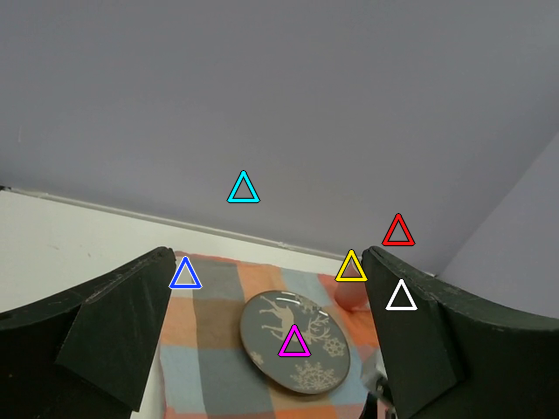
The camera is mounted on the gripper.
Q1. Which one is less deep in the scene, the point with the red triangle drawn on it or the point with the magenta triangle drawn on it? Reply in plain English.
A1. Of the point with the magenta triangle drawn on it and the point with the red triangle drawn on it, the one nearer the lens is the point with the magenta triangle drawn on it.

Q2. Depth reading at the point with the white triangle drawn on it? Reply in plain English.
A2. The point with the white triangle drawn on it appears at a camera distance of 10.5 centimetres.

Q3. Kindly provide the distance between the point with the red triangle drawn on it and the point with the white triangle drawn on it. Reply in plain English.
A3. The real-world distance between the point with the red triangle drawn on it and the point with the white triangle drawn on it is approximately 88.8 centimetres.

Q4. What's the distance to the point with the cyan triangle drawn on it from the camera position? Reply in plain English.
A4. The point with the cyan triangle drawn on it is at a depth of 77.2 centimetres.

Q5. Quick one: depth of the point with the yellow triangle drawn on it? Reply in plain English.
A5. The point with the yellow triangle drawn on it is at a depth of 72.2 centimetres.

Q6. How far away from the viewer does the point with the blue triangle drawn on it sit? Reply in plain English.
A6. The range from the camera to the point with the blue triangle drawn on it is 64.1 centimetres.

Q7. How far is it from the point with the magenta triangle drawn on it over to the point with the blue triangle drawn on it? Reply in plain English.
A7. Between the point with the magenta triangle drawn on it and the point with the blue triangle drawn on it, the distance is 23.7 centimetres.

